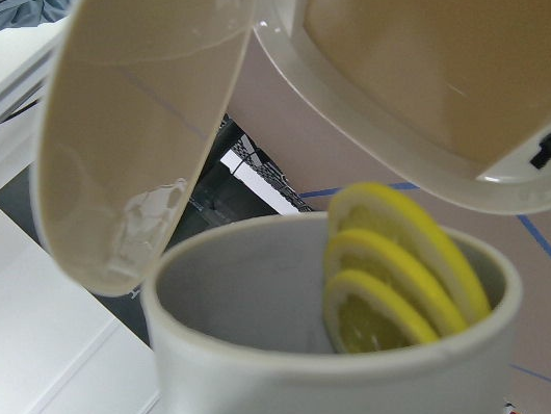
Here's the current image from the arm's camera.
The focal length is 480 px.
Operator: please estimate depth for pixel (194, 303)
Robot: 13 cm
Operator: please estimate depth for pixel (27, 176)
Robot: 87 cm
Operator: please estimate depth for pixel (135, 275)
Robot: 13 cm
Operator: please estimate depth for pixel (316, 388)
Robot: 8 cm
